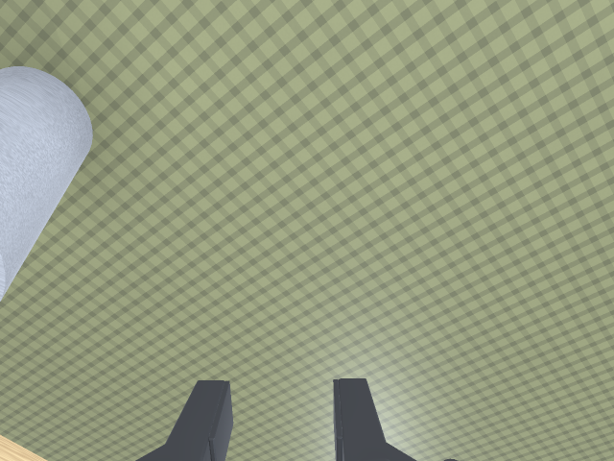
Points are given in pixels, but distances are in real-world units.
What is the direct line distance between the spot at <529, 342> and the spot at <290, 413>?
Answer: Looks like 152 millimeters.
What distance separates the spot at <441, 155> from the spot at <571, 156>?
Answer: ~55 millimeters
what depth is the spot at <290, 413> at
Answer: 319 millimeters from the camera.
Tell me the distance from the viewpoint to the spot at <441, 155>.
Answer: The depth is 213 millimeters.
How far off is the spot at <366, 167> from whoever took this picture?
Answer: Roughly 218 millimeters from the viewpoint.
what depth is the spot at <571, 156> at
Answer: 212 millimeters from the camera.
